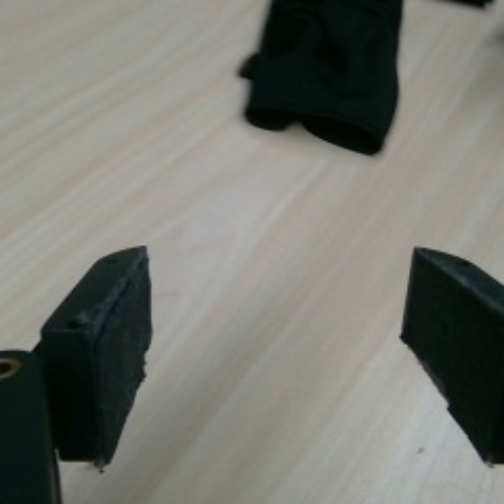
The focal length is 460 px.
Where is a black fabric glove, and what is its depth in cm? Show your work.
Position in the image: (322, 70)
Opposite edges: (242, 69), (395, 77)
Span in pixels = √((395 − 242)² + (77 − 69)²) = 153 px
Actual span ≈ 9.7 cm
Distance from the camera = focal length × actual span ÷ span in pixels = 460 × 9.7 ÷ 153 = 29.2 cm
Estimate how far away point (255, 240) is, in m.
0.232
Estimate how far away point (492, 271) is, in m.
0.238
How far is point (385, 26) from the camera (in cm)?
31.4
